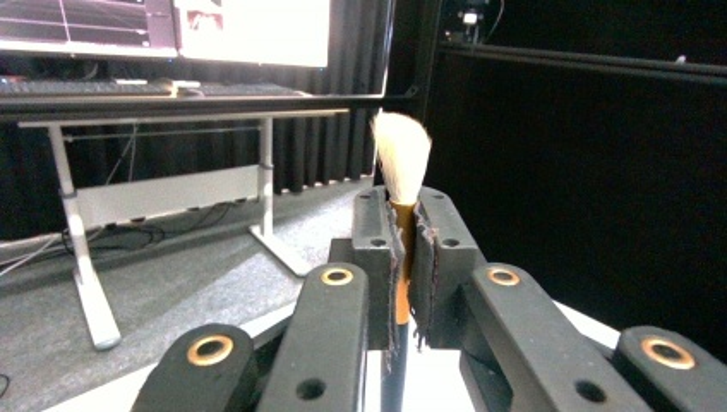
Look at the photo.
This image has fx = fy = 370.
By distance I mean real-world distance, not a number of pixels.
Q: Quick check: how far is the spot at (606, 81) from the spot at (36, 318)? No need to be exact. Reply in plain English.
A: 6 ft
Q: In this picture, how far from the camera is the spot at (194, 224)? No need to be exact. Reply in plain English.
A: The spot at (194, 224) sits about 6 ft away.
Q: Distance of the spot at (215, 126) from the lens? No need to be exact. Reply in plain English.
A: The camera is 6 ft from the spot at (215, 126).
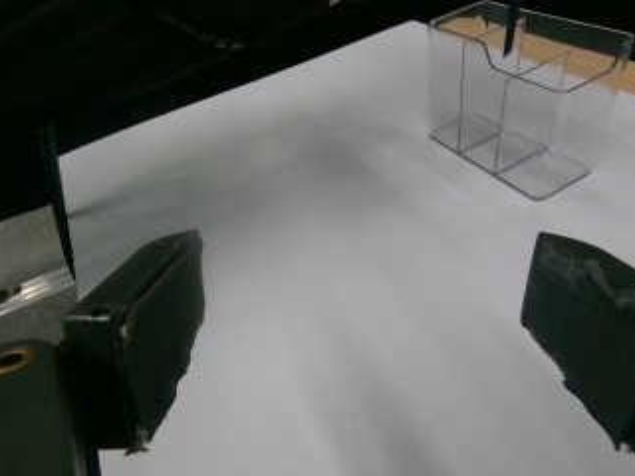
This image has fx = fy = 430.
Q: In this picture, how far from the camera is the spot at (467, 211)? No need to be exact. Reply in plain English.
A: The spot at (467, 211) sits about 1 ft away.
Q: Distance of the spot at (473, 104) from the lens? No need to be exact. Reply in plain English.
A: The camera is 1 ft from the spot at (473, 104).
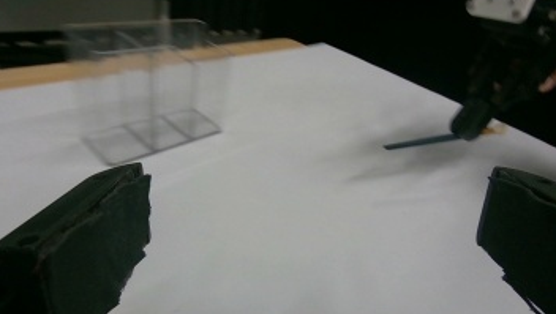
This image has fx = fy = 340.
Q: In this picture, how far from the camera is the spot at (180, 193)? No need to be exact. Reply in plain English.
A: The spot at (180, 193) sits about 1 ft away.
Q: Distance of the spot at (395, 54) from the lens? No need to be exact. Reply in plain English.
A: The camera is 4 ft from the spot at (395, 54).
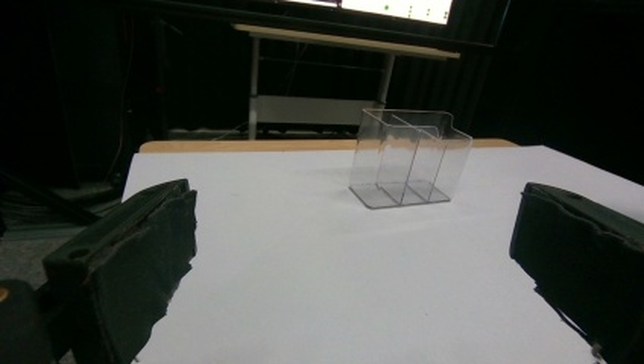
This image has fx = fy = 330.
Q: In this picture, how far from the camera is the spot at (471, 37)? No need to be exact. Reply in plain English.
A: The spot at (471, 37) sits about 8 ft away.
Q: Distance of the spot at (278, 100) from the lens? No need to be exact. Reply in plain English.
A: The camera is 6 ft from the spot at (278, 100).
